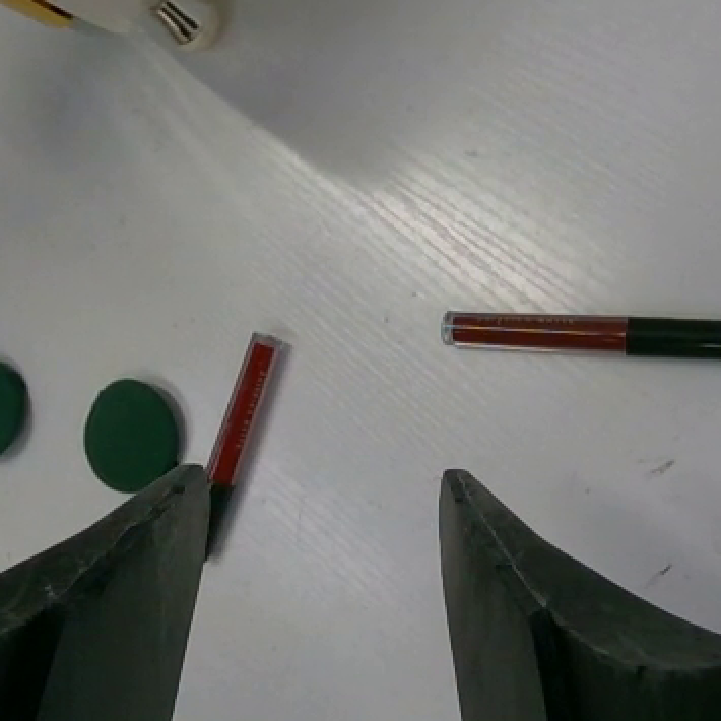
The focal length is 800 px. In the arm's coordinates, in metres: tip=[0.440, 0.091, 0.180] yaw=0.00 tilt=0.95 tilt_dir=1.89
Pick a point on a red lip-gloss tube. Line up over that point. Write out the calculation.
Red lip-gloss tube: at (480, 330)
Where the gripper would land: (514, 442)
Gap right in the image ≈ -0.011 m
Gap up in the image ≈ 0.041 m
Image right, in the arm's axes = (cos(yaw), sin(yaw)) = (cos(0.00), sin(0.00)) = (1.000, 0.000)
Image up, in the arm's axes = (-sin(yaw), cos(yaw)) = (0.000, 1.000)
Move = gap right × image right + gap up × image up = -0.011 × (1.000, 0.000) + 0.041 × (0.000, 1.000) = (-0.011, 0.041) m
New position = tip + move = (0.440, 0.091) + (-0.011, 0.041) = (0.429, 0.132) m
Length of the move = √((-0.011)² + 0.041²) = 0.042 m
Already lined up (within 0.02 m)? 0.042 ≥ 0.02, so no
